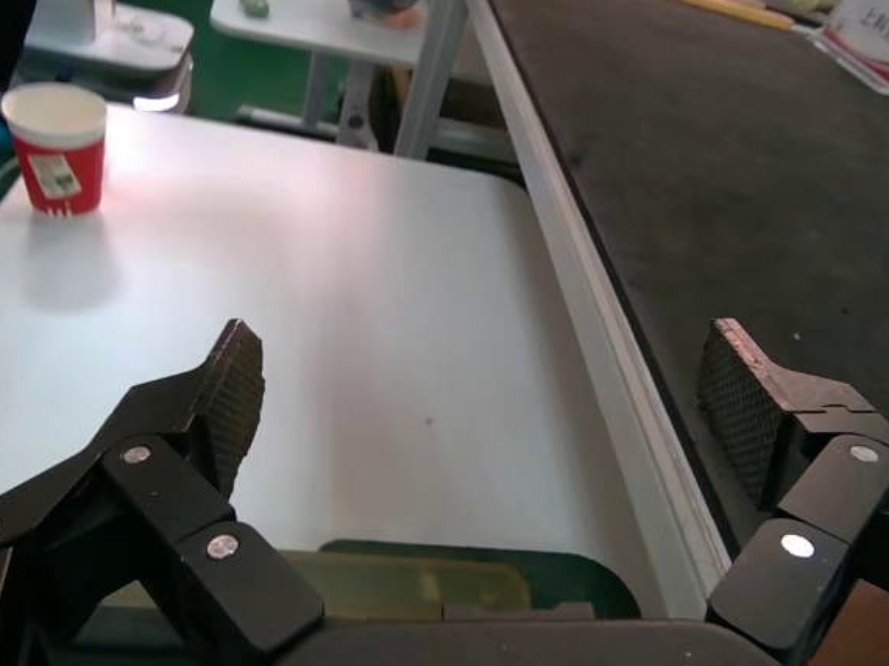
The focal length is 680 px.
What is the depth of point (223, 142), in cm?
83.6
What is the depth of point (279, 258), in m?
0.699
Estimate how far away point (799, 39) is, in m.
0.986
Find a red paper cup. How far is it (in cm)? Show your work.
Pixel: (55, 113)
Edge pixels: (54, 83), (54, 214)
Span in pixels = 214 - 83 = 131 px
Actual span ≈ 12.1 cm
Distance = focal length * actual span / span in pixels = 680 * 12.1 / 131 = 62.8 cm
